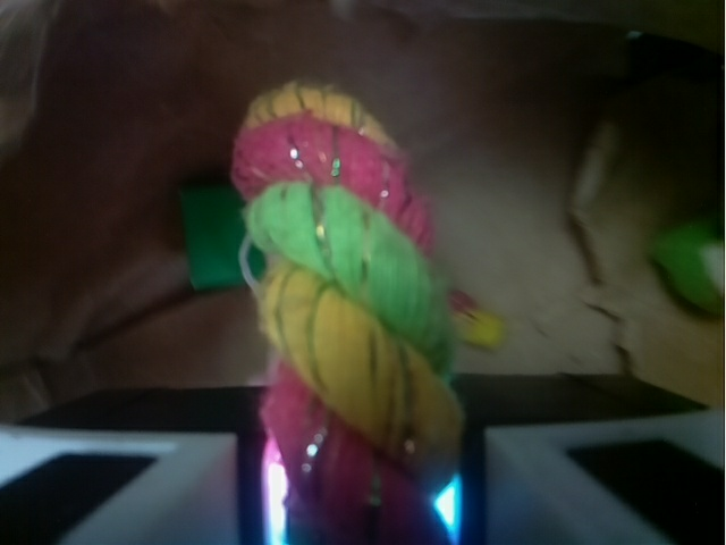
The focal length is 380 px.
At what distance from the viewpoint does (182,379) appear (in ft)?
0.419

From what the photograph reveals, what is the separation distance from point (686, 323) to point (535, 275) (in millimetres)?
53

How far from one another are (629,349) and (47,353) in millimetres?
197

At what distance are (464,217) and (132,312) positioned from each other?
4.65 inches

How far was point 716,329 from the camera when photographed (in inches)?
4.43

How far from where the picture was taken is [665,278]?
11.6 cm

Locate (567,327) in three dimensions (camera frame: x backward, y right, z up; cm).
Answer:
(-12.0, 7.3, -1.6)

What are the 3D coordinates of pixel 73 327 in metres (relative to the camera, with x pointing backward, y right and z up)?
(-0.125, -0.094, -0.017)

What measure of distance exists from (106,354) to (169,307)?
0.099ft

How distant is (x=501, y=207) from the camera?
12.3cm

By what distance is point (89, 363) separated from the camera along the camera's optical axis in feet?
0.422

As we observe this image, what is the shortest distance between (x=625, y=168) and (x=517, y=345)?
70 millimetres

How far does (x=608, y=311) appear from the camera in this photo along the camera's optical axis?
11.9 cm

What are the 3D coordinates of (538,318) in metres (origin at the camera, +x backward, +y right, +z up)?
(-0.122, 0.064, -0.013)

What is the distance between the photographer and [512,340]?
0.401 ft

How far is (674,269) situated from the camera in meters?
0.114

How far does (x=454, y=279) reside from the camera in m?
0.125

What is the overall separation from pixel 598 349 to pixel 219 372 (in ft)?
0.414
